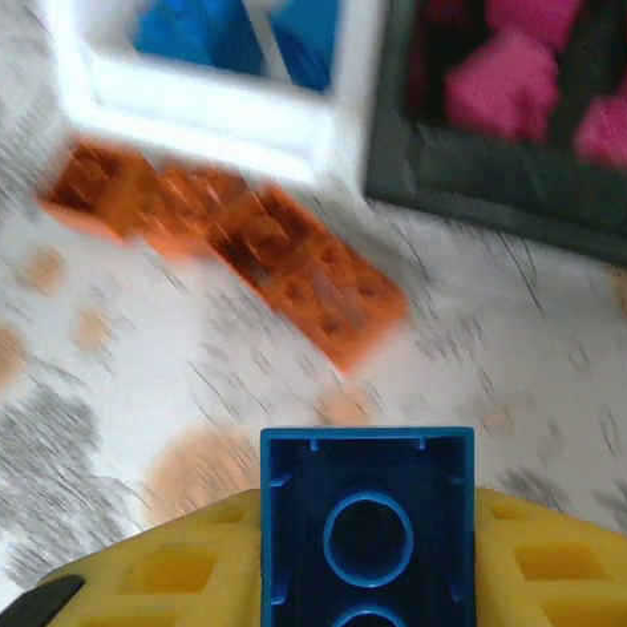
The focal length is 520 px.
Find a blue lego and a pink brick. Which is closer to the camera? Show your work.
Blue lego: pixel (369, 508), depth ≈ 8.3 cm
Pink brick: pixel (502, 93), depth ≈ 16.6 cm
Compare the depths: 8.3 < 16.6
Answer: blue lego
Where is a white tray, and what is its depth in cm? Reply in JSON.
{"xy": [259, 126], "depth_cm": 16.9}
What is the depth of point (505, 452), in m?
0.16
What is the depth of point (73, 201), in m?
0.19
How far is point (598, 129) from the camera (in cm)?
16.9
